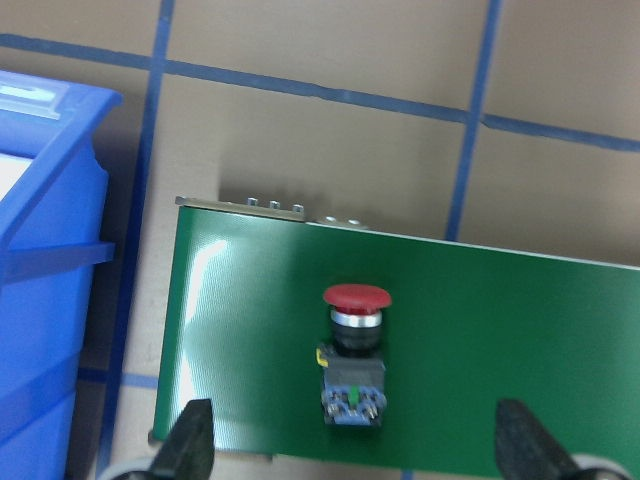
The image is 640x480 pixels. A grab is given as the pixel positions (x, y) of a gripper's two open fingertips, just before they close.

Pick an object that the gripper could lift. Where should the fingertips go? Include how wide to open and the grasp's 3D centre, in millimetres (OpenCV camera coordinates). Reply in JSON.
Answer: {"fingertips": [[298, 371], [402, 352]], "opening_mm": 66, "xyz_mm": [18, 75, 290]}

